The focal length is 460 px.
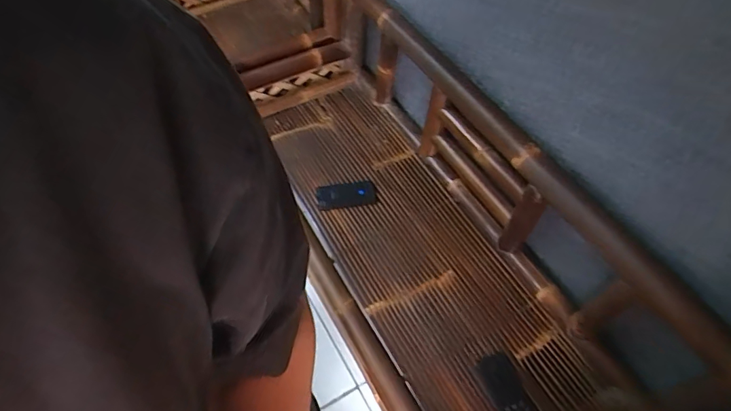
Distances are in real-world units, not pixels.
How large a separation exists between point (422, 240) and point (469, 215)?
0.136 meters

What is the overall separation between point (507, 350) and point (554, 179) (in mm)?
396

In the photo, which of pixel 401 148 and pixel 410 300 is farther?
pixel 401 148

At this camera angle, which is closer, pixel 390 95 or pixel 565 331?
pixel 565 331

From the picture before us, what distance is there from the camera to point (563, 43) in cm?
84.9

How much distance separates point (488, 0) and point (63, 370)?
3.258 feet

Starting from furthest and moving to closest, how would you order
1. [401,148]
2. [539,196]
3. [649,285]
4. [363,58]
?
[363,58] > [401,148] > [539,196] > [649,285]

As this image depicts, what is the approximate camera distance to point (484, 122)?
1010 mm

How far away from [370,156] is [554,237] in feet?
1.757

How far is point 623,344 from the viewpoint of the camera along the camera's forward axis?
0.982m

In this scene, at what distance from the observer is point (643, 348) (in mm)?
957

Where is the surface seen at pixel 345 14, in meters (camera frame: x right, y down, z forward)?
(-0.057, -0.543, 1.300)

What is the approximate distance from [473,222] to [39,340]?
1.115 meters

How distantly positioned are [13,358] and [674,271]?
89.4 centimetres

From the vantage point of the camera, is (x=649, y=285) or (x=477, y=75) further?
(x=477, y=75)

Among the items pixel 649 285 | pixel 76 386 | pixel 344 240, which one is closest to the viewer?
pixel 76 386

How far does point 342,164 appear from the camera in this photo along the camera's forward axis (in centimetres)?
132.4

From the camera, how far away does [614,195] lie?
868 millimetres

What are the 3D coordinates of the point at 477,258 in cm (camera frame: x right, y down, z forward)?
(27.1, 12.8, 114.3)

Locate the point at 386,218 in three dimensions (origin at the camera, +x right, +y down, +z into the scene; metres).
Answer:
(0.054, 0.033, 1.227)

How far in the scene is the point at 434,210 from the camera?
1231mm

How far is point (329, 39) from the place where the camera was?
1.431m

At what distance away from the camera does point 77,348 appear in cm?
13.9
